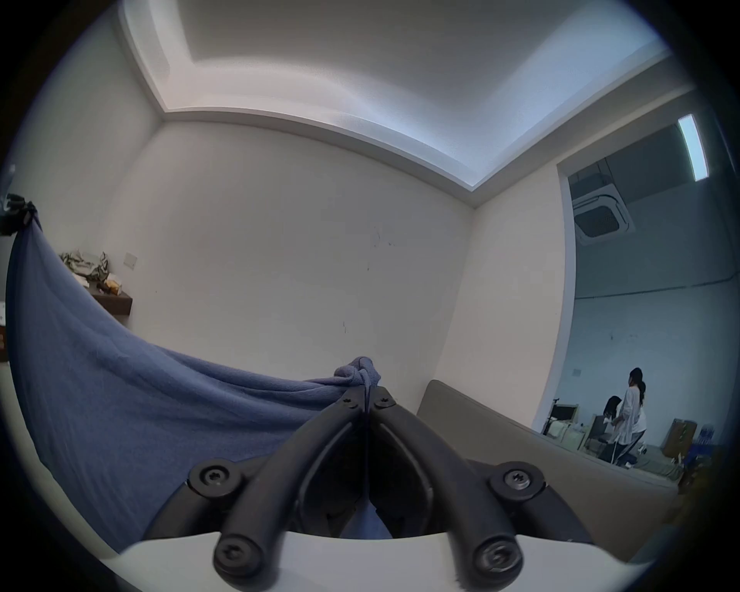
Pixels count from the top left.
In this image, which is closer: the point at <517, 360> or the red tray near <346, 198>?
Not found
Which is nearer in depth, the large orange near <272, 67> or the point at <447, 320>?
Not in view
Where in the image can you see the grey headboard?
<501, 449>
